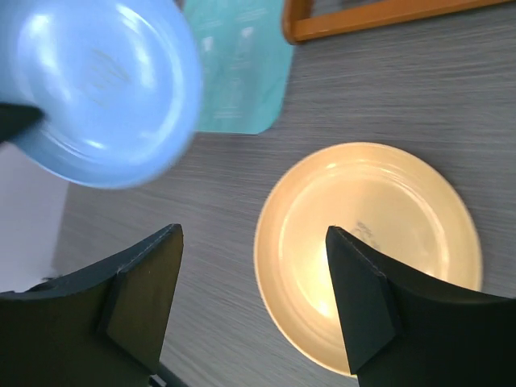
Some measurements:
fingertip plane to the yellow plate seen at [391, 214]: 7.9 cm
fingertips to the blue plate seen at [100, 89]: 23.0 cm
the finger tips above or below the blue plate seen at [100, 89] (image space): below
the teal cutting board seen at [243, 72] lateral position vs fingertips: 2.0 cm to the left
